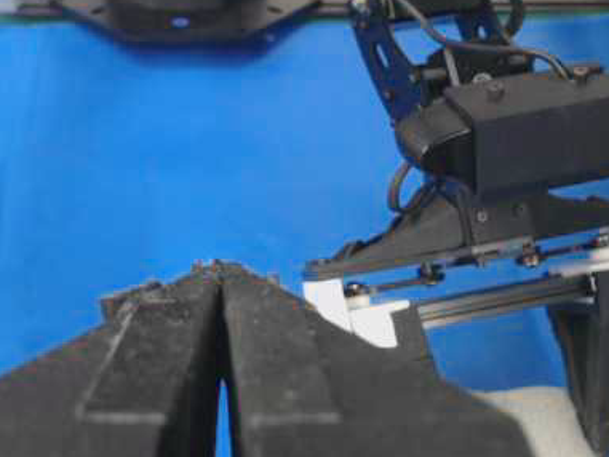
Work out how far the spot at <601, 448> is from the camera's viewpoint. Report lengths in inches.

Roughly 16.8 inches.

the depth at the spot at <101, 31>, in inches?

Roughly 29.7 inches.

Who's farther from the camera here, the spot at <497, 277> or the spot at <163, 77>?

The spot at <163, 77>.

